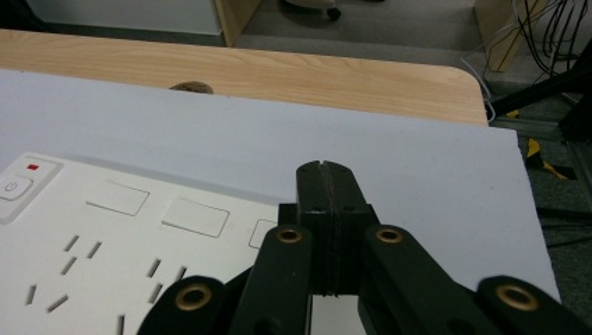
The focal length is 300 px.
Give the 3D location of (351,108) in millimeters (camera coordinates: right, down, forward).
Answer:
(46, -49, 250)

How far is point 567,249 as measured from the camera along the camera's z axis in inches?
31.16

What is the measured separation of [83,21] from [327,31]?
47.81 inches

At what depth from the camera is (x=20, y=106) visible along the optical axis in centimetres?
24.2

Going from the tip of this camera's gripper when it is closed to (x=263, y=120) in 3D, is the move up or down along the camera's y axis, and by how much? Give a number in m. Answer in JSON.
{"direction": "up", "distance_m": 0.039}

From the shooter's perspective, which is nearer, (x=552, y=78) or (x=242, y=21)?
(x=552, y=78)

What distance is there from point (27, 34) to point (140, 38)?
129.2 centimetres

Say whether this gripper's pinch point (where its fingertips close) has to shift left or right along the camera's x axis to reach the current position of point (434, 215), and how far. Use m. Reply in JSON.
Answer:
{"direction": "right", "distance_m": 0.066}

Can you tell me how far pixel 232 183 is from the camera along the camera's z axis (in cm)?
18.3

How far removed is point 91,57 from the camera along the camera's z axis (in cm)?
32.2

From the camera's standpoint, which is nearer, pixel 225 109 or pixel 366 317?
pixel 366 317

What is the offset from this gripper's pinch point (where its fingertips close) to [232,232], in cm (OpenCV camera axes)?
(-3.7, 2.3, 2.3)

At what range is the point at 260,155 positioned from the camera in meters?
0.195

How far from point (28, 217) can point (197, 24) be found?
4.741 ft

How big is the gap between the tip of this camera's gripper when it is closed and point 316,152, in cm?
8.3

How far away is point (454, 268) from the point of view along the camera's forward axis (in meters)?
0.144

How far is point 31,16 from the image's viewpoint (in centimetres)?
119.2

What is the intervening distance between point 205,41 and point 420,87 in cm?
139.5

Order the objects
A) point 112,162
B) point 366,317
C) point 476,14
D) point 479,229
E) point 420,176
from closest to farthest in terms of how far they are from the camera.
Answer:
point 366,317, point 479,229, point 420,176, point 112,162, point 476,14

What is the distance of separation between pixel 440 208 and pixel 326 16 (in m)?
1.664

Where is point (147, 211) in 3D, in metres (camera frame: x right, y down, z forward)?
(-0.071, 0.021, 0.145)

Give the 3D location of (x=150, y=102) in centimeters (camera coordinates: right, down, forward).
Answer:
(-11.3, -5.0, 23.6)

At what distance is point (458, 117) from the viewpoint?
237mm

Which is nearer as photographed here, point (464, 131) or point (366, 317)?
point (366, 317)

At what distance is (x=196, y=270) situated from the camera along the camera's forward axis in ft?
0.414

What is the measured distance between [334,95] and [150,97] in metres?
0.150

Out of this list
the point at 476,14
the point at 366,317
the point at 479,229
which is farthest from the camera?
the point at 476,14
